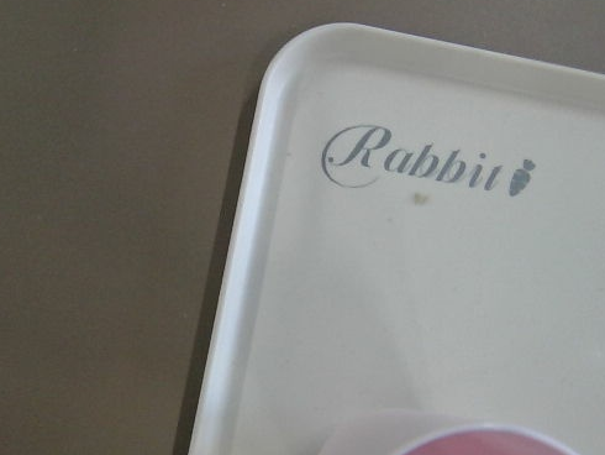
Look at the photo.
Distance of the surface at (1, 231) from the lens?
Approx. 21.7 cm.

What distance separates the surface at (341, 174) from the camera?
Approx. 23.4 cm.

How far away from the viewer does the surface at (468, 97) sit?
Approx. 24.5 cm.

Along the viewing direction, how far away is the surface at (233, 10)?
Approx. 24.1 cm.

Distance between the surface at (233, 10) and the surface at (341, 174) please
Approx. 8.2 cm.

The surface at (446, 182) — depth?
Approx. 23.8 cm.

How far do you reckon the surface at (1, 231) is from the surface at (180, 94)?
Approx. 8.8 cm.

